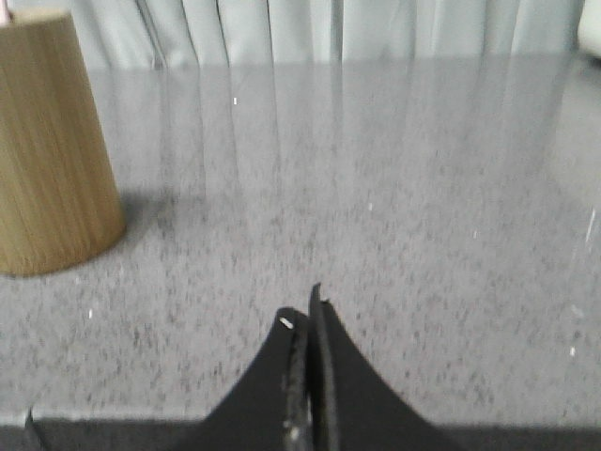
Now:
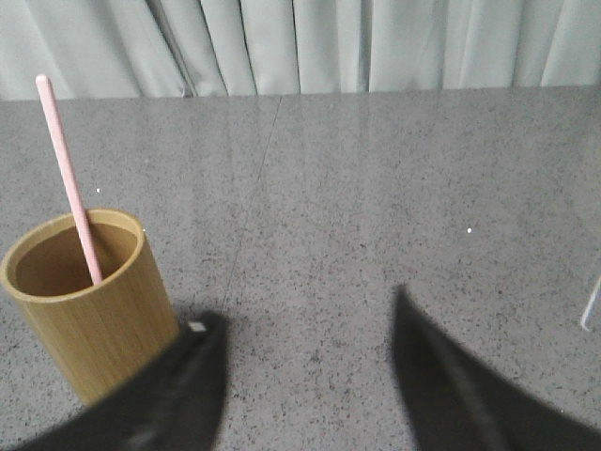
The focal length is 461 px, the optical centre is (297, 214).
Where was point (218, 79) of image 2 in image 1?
[189, 47]
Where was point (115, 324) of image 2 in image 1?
[25, 99]
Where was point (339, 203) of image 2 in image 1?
[308, 123]
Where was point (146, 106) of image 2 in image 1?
[114, 77]
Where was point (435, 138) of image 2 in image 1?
[408, 85]
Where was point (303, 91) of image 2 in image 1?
[276, 59]
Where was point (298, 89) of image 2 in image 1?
[270, 57]
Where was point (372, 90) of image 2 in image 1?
[345, 60]
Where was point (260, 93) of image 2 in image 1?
[232, 62]
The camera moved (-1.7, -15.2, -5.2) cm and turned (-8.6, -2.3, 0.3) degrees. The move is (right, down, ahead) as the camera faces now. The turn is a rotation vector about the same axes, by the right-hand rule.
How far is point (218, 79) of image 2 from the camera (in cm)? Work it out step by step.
Same point in image 1: (189, 47)
Lens distortion: small
Without the rotation = (189, 47) rotated by (8.6, 2.3, -0.3) degrees = (200, -34)
Parallax in y = -34 − 79 = -113 px
Pixels from centre = -34 − 214 = -248 px
Depth = (focal length × move down − pixels from centre × move ahead) ÷ parallax = (461 × (-15.2) − (-248) × (-5.2)) ÷ (-113) = (-7007.2 − 1289.6) ÷ (-113) = -8296.8 ÷ (-113) = 73.4 cm
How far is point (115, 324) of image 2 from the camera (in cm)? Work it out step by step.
Same point in image 1: (25, 99)
Lens distortion: small
Without the rotation = (25, 99) rotated by (8.6, 2.3, -0.3) degrees = (36, 27)
Parallax in y = 27 − 324 = -297 px
Pixels from centre = 27 − 214 = -187 px
Depth = (focal length × move down − pixels from centre × move ahead) ÷ parallax = (461 × (-15.2) − (-187) × (-5.2)) ÷ (-297) = (-7007.2 − 972.4) ÷ (-297) = -7979.6 ÷ (-297) = 26.9 cm
